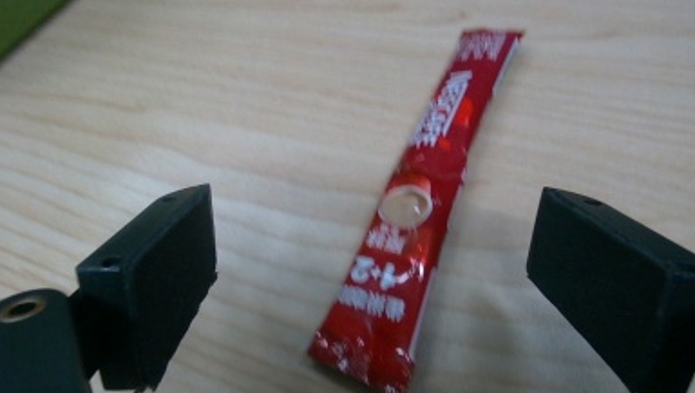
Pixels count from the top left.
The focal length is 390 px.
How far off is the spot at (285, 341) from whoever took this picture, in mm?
110
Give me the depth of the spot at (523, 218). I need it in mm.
129
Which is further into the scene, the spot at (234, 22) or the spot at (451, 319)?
spot at (234, 22)
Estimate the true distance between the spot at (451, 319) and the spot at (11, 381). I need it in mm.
97
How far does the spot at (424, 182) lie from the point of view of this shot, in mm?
127
